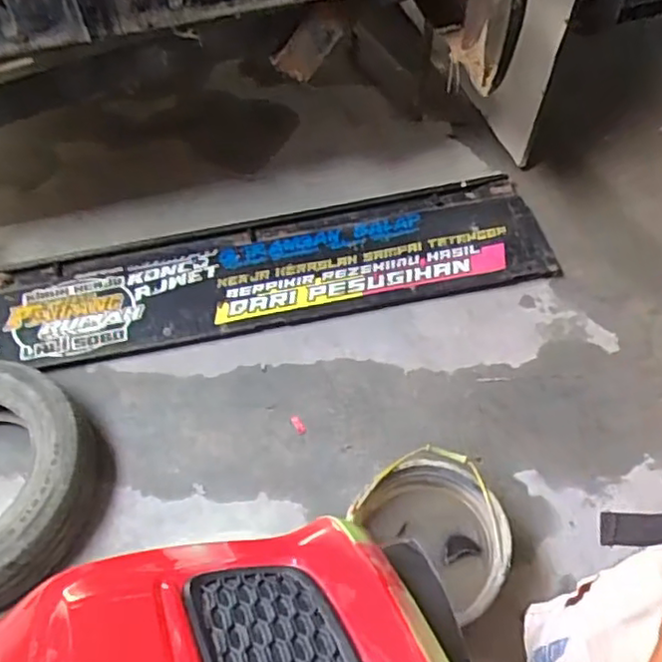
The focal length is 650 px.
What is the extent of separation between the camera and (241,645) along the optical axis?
64.3 cm

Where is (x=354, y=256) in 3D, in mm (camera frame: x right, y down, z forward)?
(63, -200, 1770)

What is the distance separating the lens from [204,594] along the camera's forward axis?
2.282 ft

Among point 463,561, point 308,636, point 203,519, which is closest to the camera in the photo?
point 308,636

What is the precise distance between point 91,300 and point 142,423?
0.393 metres

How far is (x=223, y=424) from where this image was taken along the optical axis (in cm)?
154.5

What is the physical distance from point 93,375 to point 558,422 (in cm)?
111.0

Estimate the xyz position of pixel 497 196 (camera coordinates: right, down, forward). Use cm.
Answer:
(47.7, -38.3, 188.2)

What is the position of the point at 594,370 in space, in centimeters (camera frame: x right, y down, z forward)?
(63.3, 9.5, 158.1)

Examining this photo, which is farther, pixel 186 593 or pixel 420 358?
pixel 420 358

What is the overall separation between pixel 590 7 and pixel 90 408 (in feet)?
6.733

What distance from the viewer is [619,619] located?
559 millimetres

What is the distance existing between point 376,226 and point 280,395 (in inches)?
21.94

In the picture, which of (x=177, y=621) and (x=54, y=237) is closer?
(x=177, y=621)

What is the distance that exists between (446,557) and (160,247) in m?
1.118

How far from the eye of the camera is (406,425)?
4.989 ft

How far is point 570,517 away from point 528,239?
77.4 centimetres

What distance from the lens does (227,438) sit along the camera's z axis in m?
1.519

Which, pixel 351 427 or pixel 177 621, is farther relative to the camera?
pixel 351 427

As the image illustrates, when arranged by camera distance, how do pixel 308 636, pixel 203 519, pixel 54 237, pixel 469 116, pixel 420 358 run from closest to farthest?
1. pixel 308 636
2. pixel 203 519
3. pixel 420 358
4. pixel 54 237
5. pixel 469 116

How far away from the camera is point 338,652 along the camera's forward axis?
25.77 inches

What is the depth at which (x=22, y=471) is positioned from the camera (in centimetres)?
148.4

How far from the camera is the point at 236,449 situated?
150.3cm
